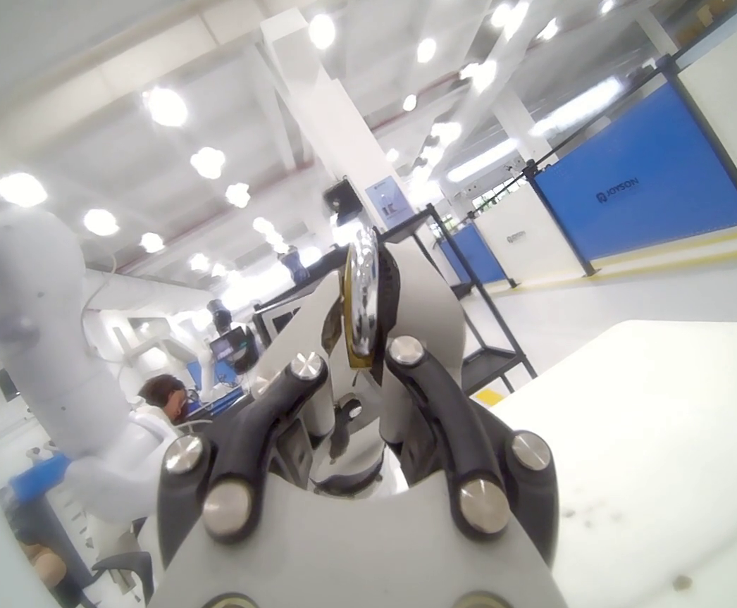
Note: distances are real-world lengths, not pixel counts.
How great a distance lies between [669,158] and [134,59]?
12.806ft

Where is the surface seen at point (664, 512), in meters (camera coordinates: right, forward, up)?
(0.257, 0.287, -0.182)

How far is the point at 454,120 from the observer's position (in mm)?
5501

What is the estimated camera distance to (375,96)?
433.1 cm

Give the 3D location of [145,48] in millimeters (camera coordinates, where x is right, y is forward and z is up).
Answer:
(-1784, 2431, 2023)

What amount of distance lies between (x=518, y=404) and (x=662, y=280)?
2.306 metres

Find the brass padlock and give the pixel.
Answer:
(363, 295)

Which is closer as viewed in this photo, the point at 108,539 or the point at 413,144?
the point at 108,539

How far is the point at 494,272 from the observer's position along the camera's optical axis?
464.5cm

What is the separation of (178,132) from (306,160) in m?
1.906

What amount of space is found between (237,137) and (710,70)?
414.8 cm

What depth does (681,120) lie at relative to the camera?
1.765 meters

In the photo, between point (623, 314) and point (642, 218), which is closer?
point (623, 314)

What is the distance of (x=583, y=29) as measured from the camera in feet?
15.008

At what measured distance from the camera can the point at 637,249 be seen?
2599 mm

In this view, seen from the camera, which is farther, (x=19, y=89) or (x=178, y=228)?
(x=178, y=228)

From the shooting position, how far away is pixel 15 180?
2.621 m

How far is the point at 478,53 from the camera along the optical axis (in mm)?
4562
